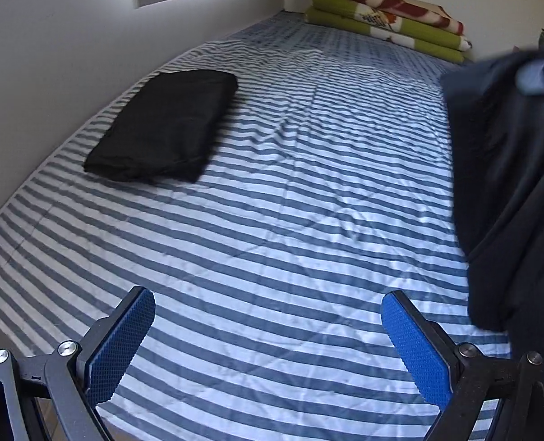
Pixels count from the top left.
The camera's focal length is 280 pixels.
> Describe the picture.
A gripper with blue pads is over a bed with a striped sheet, with a folded black item on the left, dark fabric on the right and a stack of folded blankets at the far end.
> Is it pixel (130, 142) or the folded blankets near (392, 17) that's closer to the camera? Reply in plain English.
Pixel (130, 142) is in front.
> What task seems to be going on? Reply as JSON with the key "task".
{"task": "folding clothes"}
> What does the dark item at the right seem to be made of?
Dark fabric
